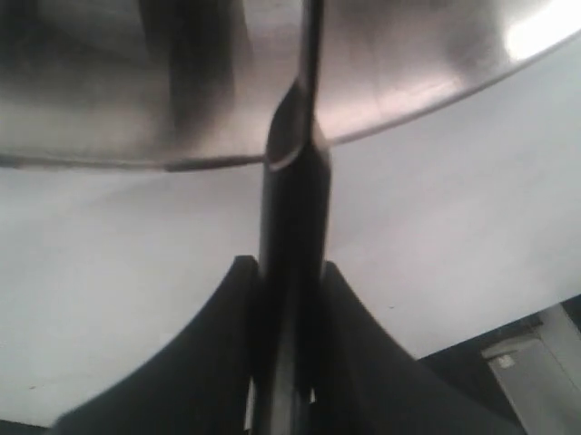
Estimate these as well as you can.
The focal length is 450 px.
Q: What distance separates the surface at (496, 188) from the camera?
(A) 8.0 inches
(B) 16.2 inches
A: (A)
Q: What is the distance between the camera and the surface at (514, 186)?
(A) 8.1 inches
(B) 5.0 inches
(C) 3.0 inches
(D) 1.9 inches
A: (A)
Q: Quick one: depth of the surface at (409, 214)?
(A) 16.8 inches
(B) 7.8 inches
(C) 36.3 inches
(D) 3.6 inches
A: (B)
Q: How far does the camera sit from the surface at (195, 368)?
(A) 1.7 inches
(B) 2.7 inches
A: (B)
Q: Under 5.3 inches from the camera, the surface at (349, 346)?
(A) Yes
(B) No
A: (A)
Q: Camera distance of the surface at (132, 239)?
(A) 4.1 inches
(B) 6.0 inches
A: (B)
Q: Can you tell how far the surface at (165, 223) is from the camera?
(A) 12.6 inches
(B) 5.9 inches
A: (B)
